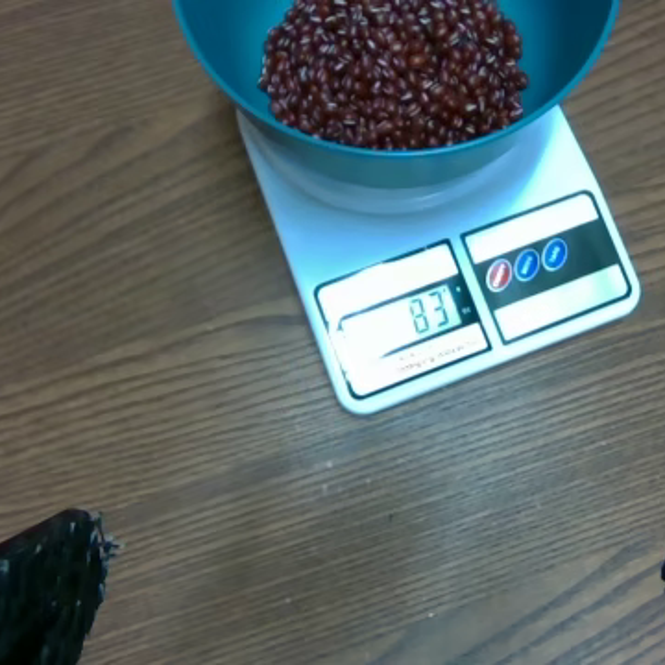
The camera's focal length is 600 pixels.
vertical TCP jog to the blue bowl seen at (588,45) in wrist frame (inches): up: 2.8
distance, fingertips to the white kitchen scale seen at (553,278) (inches): 8.3
the blue bowl seen at (588,45) forward separation from the gripper tips along the approach axis (inches): 6.9
lateral correction for the blue bowl seen at (588,45) (inches): right: 2.8
